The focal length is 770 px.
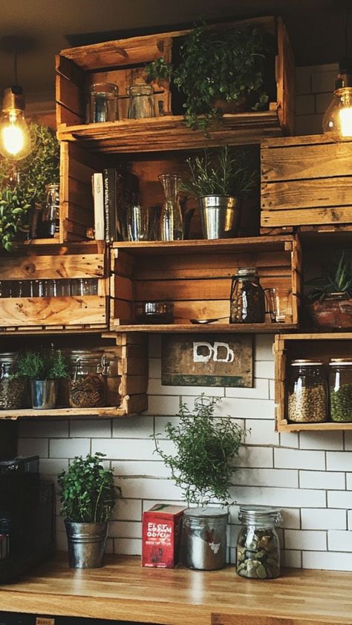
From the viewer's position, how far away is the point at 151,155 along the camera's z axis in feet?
10.3

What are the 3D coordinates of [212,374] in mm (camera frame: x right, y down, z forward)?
(143, 246, 3076)

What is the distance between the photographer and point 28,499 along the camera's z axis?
293 cm

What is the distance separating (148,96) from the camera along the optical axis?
2.86m

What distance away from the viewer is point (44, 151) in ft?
9.96

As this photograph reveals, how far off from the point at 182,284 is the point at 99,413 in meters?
0.62

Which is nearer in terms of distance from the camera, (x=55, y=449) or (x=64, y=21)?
(x=64, y=21)

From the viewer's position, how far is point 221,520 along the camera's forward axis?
9.46 feet

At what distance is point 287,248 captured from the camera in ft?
8.91

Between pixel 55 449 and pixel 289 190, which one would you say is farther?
pixel 55 449

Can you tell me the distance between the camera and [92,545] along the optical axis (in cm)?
291

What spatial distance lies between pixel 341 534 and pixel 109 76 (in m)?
1.99

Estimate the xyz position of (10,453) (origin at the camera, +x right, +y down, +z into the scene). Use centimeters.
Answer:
(-69, 59, 322)

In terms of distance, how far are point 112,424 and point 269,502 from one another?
71 centimetres

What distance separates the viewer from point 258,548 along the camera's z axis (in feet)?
9.09

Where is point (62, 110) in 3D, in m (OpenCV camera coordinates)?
(-0.43, -0.76, 2.92)

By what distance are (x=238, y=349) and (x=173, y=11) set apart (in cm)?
127

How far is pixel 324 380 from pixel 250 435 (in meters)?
0.43

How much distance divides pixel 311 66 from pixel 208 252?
0.84 meters

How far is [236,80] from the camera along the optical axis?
8.71 ft
